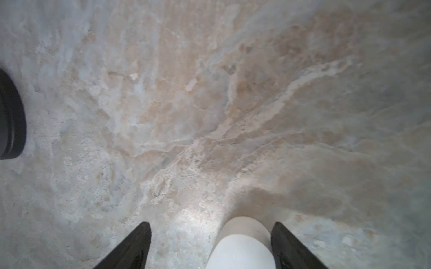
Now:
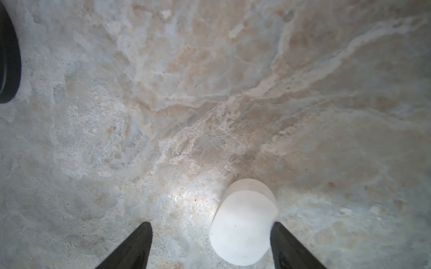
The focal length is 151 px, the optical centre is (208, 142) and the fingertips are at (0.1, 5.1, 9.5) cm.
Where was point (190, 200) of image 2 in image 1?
[173, 238]
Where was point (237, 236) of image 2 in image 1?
out of view
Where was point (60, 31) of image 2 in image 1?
[54, 97]
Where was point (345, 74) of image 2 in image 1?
[289, 114]
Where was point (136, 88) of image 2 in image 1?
[116, 138]
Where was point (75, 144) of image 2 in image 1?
[71, 190]
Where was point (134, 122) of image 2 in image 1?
[117, 168]
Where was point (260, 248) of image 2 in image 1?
out of view
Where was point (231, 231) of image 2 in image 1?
out of view
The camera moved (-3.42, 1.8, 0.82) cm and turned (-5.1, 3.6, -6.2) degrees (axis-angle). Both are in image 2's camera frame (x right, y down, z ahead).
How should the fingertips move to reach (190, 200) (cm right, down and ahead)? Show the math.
Match in image 1: (173, 238)
Lens distortion: small
With the camera's turn undone = (173, 238) rotated by (5.1, -3.6, 6.2) degrees = (156, 217)
Parallax in x = 156 − 190 = -34 px
Pixels from centre = 156 − 208 = -52 px
Depth = (focal length × move right − pixels from centre × move ahead) ÷ parallax = (151 × (-3.42) − (-52) × 0.82) ÷ (-34) = (-516.42 − (-42.64)) ÷ (-34) = -473.78 ÷ (-34) = 13.9 cm
Right of the camera ≈ -1.7 cm
Down from the camera ≈ 5.0 cm
Offset = (right, down, depth) − fingertips = (-1.7, 5.0, 13.9) − (0.1, 5.1, 9.5) = (-1.8, -0.1, 4.4) cm
Between the fingers? no
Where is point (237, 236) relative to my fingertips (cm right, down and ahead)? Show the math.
Match in image 1: out of view, so can't triangulate
Depth by eye ≈ 10.0 cm
Right of the camera ≈ 1.9 cm
Down from the camera ≈ 5.8 cm
Offset = (right, down, depth) − fingertips = (1.9, 5.8, 10.0) − (0.1, 5.1, 9.5) = (1.8, 0.7, 0.5) cm
Between the fingers? yes
